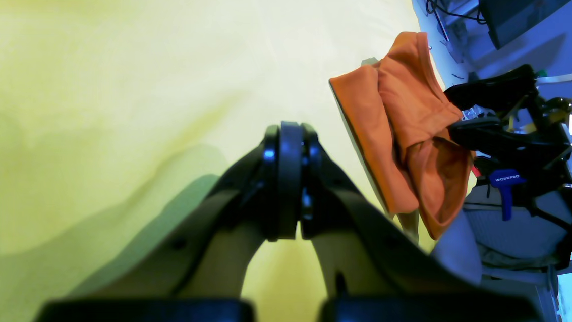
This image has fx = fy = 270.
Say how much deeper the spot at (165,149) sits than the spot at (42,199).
36 mm
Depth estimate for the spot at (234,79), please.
179 mm
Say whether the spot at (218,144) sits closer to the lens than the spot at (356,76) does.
yes
